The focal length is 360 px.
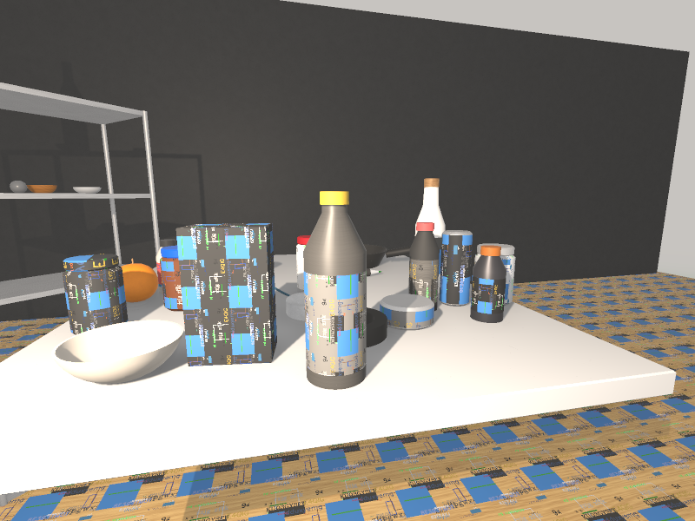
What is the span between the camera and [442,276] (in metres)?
0.653

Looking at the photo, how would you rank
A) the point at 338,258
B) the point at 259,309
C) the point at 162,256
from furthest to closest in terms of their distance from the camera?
the point at 162,256 → the point at 259,309 → the point at 338,258

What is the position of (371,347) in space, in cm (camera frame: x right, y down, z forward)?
(3.1, 11.5, 47.3)

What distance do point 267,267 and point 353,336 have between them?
0.127 meters

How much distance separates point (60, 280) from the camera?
4.291 feet

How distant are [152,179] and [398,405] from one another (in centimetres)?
143.6

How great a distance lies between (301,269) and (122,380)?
0.406 m

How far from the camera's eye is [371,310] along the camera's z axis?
551mm

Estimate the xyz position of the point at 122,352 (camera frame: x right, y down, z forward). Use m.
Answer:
(-0.277, 0.113, 0.442)

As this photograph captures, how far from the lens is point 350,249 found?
0.352 metres

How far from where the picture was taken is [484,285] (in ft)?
1.826

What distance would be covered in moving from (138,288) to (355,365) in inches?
19.11

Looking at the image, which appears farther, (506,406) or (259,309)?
(259,309)

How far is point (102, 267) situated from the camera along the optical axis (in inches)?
19.96

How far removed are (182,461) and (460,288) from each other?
1.615 ft

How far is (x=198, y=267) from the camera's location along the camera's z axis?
40.3cm

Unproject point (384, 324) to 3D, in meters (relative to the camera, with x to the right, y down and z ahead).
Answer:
(0.051, 0.088, 0.493)

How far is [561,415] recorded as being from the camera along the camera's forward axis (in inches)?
61.29

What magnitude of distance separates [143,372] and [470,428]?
1.426 metres

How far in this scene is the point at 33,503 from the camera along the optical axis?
3.682 feet

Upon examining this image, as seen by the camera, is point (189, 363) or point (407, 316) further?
point (407, 316)

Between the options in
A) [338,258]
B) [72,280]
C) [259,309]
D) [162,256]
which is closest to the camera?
[338,258]
